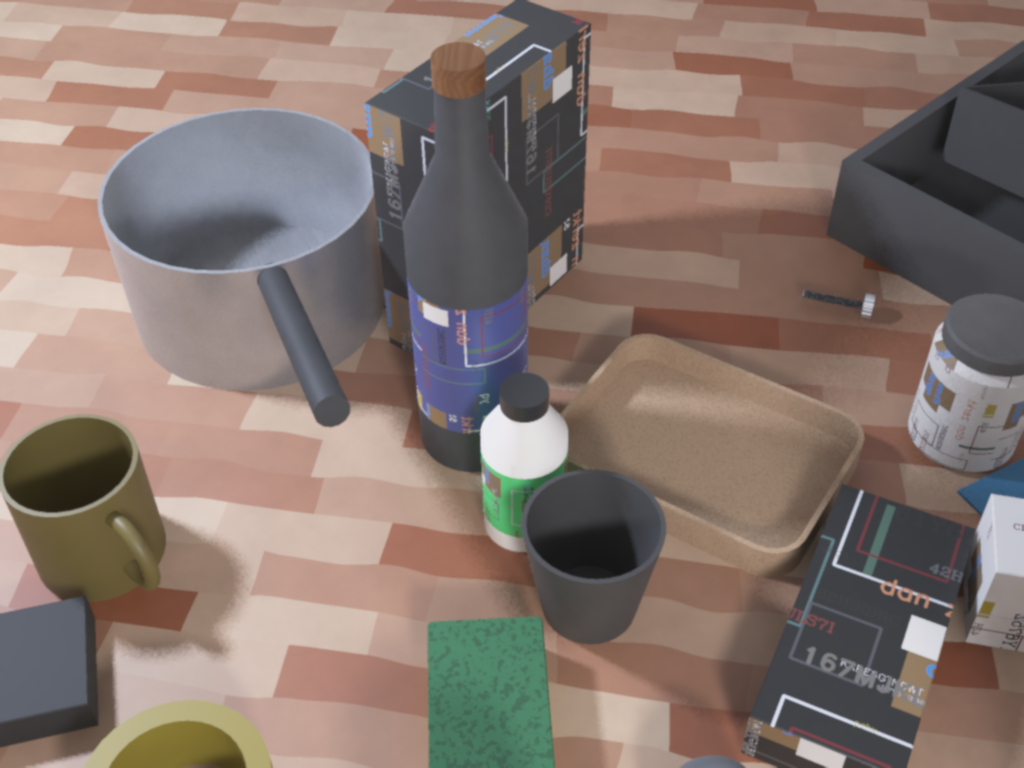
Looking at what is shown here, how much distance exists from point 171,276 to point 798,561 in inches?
17.99

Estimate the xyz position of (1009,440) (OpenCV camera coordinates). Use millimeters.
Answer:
(333, 38, 848)

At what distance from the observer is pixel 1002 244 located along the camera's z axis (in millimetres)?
928

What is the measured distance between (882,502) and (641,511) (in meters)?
0.160

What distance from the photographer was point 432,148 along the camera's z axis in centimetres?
80.2

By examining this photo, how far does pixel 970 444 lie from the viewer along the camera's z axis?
0.846m

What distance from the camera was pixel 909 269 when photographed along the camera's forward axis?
1.007 metres

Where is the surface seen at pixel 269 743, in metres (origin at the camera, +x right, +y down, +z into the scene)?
(-0.140, 0.207, 0.731)

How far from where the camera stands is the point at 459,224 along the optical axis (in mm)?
734

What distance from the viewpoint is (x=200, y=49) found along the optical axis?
1273mm

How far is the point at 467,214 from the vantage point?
732mm

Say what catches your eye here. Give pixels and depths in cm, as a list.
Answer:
- jar (973, 385): 81.2 cm
- bottle (464, 268): 74.5 cm

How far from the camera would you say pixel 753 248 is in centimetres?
104.4

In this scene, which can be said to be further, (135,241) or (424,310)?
(135,241)

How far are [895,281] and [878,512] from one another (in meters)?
0.282

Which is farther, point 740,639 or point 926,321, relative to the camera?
point 926,321

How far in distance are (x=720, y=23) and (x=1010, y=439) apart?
621 mm

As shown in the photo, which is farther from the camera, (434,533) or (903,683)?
(434,533)
